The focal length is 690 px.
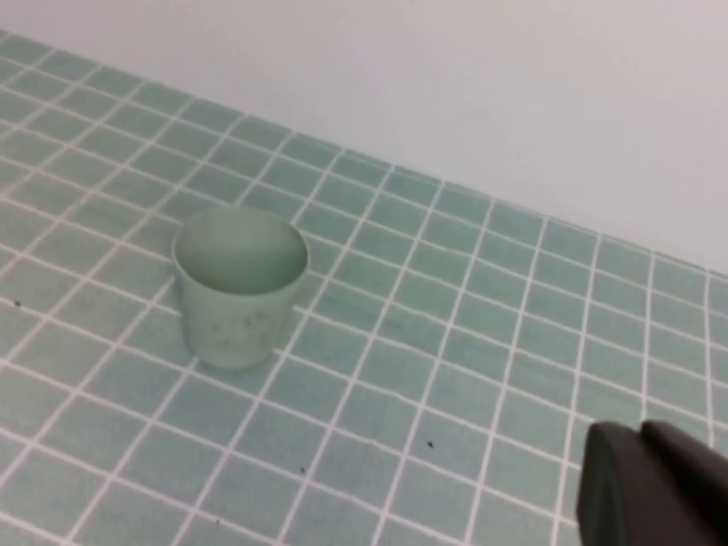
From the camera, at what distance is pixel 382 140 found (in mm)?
615

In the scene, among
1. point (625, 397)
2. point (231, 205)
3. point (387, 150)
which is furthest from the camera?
point (387, 150)

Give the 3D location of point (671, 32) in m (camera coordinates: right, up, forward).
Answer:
(0.212, 0.175, 0.477)

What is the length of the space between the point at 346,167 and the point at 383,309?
168 millimetres

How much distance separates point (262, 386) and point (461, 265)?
20.1 centimetres

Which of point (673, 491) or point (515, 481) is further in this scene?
point (515, 481)

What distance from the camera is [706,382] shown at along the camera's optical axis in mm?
514

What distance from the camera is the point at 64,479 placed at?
0.37 meters

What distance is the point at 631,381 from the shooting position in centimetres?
50.1

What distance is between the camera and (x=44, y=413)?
39.3cm

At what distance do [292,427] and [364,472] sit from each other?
5.1 cm

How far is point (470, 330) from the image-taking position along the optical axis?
1.654ft

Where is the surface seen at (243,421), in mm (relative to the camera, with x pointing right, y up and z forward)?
(-71, -80, 415)

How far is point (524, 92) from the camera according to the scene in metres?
0.54

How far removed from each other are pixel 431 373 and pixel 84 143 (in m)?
0.34

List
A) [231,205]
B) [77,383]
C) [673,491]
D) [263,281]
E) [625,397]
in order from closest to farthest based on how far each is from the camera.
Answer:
[673,491] < [77,383] < [263,281] < [625,397] < [231,205]

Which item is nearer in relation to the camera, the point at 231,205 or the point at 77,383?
the point at 77,383

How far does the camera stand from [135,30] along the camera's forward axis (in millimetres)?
616

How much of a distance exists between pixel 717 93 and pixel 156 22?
0.45m

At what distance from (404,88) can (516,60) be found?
95 mm

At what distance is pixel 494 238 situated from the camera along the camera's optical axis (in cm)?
58.5

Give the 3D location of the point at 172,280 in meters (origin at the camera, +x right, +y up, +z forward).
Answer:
(-0.132, 0.005, 0.481)
